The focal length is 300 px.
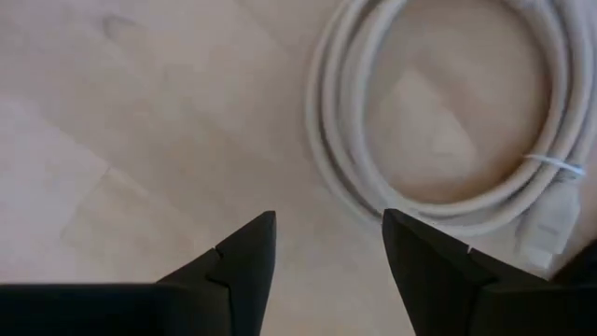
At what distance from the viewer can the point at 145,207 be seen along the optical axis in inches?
5.93

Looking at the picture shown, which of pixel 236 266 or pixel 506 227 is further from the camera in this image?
pixel 506 227

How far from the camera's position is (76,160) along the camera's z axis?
141mm

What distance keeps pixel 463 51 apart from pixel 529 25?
0.037 meters

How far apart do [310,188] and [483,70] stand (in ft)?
0.354

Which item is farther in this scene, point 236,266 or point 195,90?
point 195,90

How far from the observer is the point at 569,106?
163mm

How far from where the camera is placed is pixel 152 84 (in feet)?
0.446

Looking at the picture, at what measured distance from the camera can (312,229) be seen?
16.5 centimetres

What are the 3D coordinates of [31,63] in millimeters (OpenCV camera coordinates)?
(-116, -46, 128)

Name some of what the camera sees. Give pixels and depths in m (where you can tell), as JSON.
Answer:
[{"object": "USB plug", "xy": [547, 229], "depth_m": 0.181}, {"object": "white coiled cable", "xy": [337, 168]}]

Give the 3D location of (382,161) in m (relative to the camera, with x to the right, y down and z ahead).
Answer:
(0.044, -0.005, 0.159)

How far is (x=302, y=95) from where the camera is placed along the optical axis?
0.476 feet

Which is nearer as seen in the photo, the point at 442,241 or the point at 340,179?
the point at 442,241

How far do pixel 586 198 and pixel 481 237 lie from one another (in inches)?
2.71

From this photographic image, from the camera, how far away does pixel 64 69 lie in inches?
5.12

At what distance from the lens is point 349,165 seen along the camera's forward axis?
15.7 cm

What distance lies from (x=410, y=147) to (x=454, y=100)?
3.3cm
